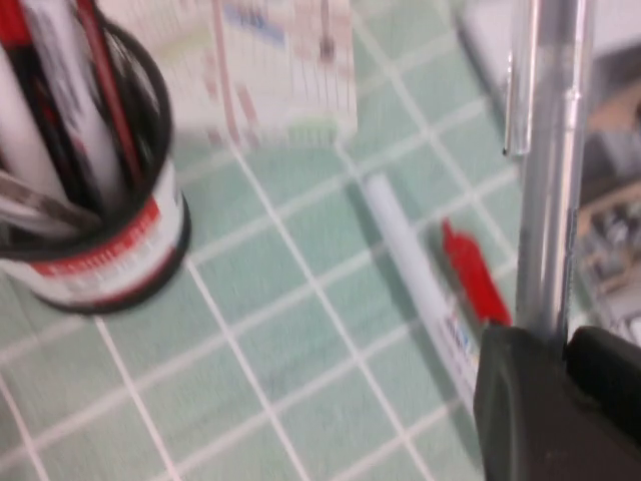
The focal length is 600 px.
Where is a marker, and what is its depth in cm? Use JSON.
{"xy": [52, 24], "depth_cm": 18.4}
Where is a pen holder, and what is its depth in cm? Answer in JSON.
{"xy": [103, 271], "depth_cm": 23.5}
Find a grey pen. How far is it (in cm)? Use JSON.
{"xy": [553, 54], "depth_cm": 9.9}
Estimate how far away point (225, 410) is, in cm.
28.0
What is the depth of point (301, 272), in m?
0.306
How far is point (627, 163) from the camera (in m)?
0.336
